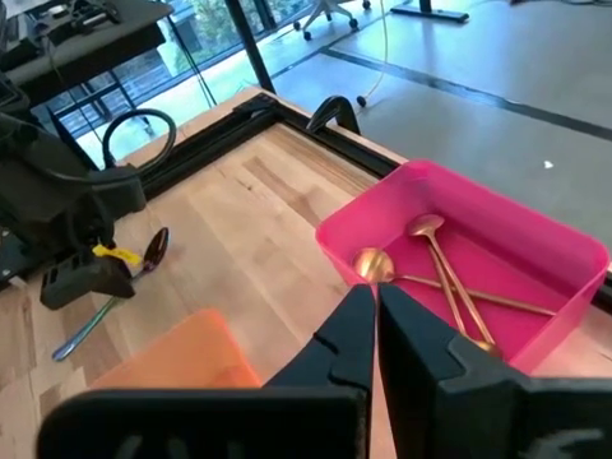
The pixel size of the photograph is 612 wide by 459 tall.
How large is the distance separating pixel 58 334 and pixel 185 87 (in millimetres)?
3169

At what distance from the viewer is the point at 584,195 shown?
4.626ft

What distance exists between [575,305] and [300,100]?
2567 millimetres

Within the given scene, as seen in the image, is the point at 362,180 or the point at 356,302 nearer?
the point at 356,302

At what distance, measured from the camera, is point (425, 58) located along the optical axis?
254.4cm

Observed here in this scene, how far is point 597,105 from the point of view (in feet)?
5.688

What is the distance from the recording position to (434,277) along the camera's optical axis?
0.352m

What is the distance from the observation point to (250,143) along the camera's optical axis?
631 millimetres

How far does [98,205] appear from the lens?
1.297 feet

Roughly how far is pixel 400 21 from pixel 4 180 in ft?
10.970

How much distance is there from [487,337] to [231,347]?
0.655 ft

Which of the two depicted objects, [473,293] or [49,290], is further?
[49,290]

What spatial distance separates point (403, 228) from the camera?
398 mm

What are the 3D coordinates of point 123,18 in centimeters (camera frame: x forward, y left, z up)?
(86.8, 37.3, 43.2)

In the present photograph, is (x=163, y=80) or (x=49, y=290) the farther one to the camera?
(x=163, y=80)

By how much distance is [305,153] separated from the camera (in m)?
0.563

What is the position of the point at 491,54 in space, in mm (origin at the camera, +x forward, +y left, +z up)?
(2331, -1081, 1022)
